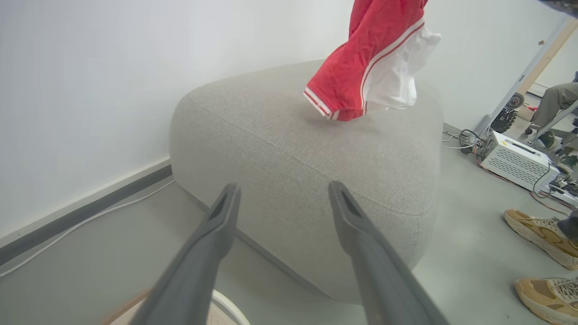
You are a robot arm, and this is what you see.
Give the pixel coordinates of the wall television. Not in the image
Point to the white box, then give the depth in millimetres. (514, 164), 1085 millimeters
